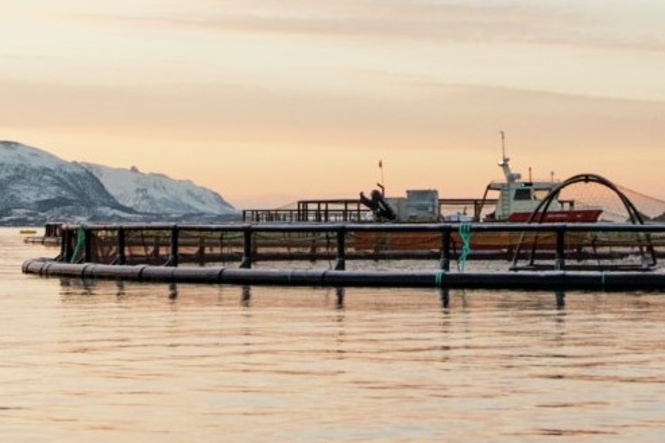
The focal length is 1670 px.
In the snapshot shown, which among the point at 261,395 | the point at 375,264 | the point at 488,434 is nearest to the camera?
the point at 488,434

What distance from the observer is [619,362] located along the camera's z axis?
1912 cm

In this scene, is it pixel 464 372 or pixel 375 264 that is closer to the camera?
pixel 464 372

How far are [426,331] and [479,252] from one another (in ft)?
119

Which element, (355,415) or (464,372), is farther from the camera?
(464,372)

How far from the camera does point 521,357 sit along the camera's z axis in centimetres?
1988

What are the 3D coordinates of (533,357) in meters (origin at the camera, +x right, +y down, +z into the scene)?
(2.38, 1.61, 19.88)

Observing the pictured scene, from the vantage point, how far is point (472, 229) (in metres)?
40.0

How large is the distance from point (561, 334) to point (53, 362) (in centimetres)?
767

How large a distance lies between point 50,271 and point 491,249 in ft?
67.6

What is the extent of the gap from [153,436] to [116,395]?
297cm

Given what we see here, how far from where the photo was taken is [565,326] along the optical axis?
83.0ft

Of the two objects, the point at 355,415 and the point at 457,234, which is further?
the point at 457,234

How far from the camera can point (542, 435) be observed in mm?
13034

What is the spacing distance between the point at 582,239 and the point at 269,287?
910 inches

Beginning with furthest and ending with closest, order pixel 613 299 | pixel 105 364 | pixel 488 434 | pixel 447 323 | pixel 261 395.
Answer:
pixel 613 299
pixel 447 323
pixel 105 364
pixel 261 395
pixel 488 434

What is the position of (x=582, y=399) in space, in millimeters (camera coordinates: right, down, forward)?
(2304, 1643, 15503)

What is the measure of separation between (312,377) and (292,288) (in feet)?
66.7

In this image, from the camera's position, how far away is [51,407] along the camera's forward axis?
14.9 m

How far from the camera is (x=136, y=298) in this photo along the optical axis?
3453 cm

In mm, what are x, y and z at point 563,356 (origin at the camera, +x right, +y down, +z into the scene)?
(2759, 1613, 20071)

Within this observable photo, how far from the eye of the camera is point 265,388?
1648cm

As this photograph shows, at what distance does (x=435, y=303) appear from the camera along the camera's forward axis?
31610mm
